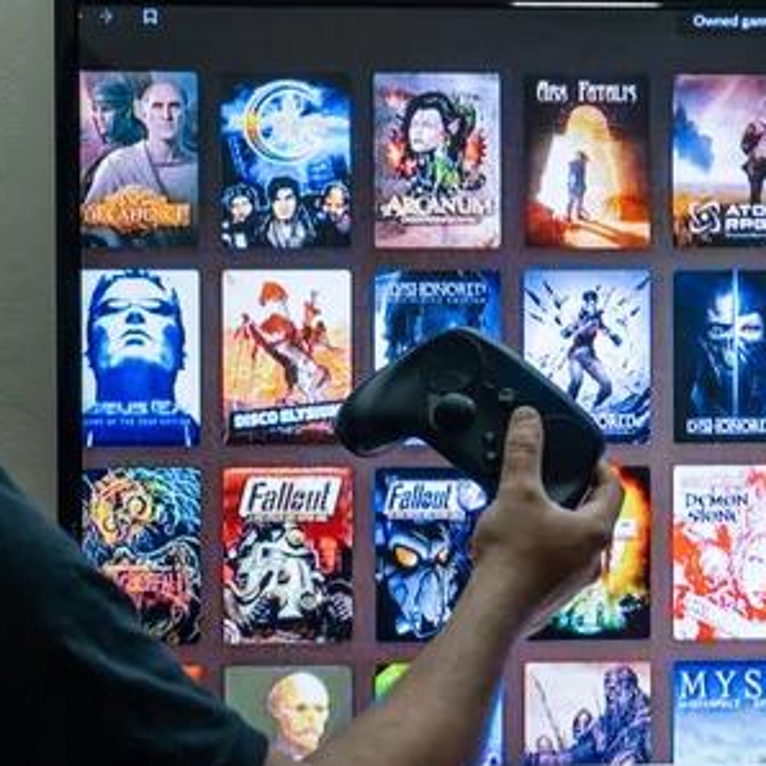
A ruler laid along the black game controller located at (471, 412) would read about 0.15 m.
